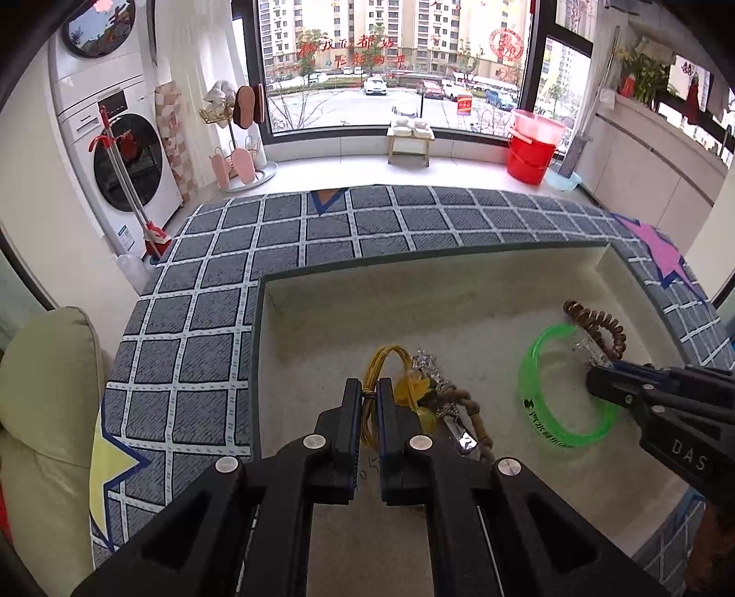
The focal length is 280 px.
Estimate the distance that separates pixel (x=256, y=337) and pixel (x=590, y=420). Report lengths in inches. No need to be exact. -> Roughly 8 inches
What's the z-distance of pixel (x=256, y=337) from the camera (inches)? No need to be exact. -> Roughly 5 inches
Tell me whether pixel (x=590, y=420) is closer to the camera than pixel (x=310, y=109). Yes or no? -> Yes
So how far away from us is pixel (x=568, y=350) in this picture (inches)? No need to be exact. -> Roughly 6 inches
